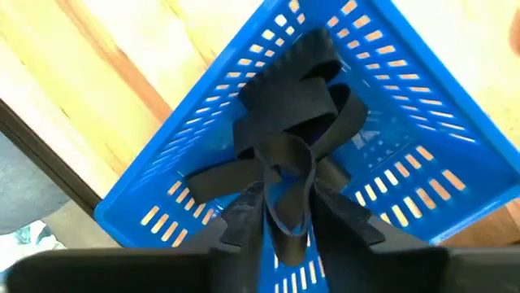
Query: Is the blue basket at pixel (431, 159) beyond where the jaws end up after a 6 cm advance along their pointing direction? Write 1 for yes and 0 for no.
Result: 0
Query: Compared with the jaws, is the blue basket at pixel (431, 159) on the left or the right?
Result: Pretty sure it's right.
